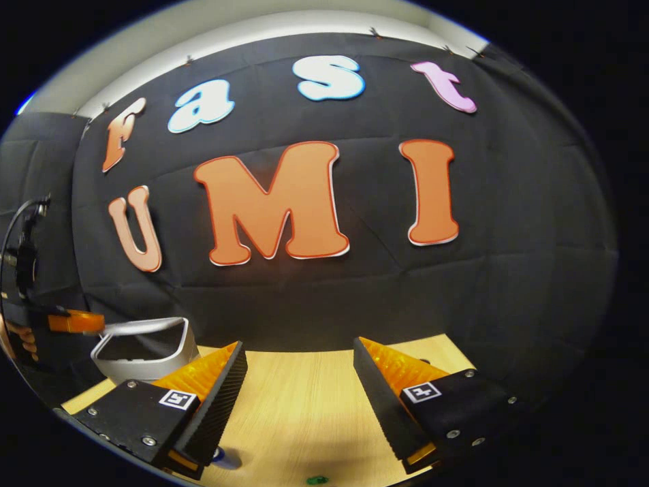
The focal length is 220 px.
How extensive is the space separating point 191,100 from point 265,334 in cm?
85.2

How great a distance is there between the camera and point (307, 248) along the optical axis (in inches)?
20.82

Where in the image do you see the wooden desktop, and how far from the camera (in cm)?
[297,414], 36.1 cm

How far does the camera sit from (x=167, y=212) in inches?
19.62

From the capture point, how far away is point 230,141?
47.1cm

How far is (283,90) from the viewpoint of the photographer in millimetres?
442

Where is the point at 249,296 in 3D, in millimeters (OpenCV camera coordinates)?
(-204, 167, 566)

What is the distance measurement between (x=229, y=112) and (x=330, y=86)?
0.280 m

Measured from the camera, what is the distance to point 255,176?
19.35 inches

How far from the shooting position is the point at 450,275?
0.558 m

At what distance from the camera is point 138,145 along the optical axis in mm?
411

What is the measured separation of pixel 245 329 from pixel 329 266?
344 mm

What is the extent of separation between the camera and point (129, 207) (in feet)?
1.547

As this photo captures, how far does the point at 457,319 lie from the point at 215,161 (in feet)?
2.948

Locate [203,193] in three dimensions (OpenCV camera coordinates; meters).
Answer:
(-0.310, -0.153, 0.497)
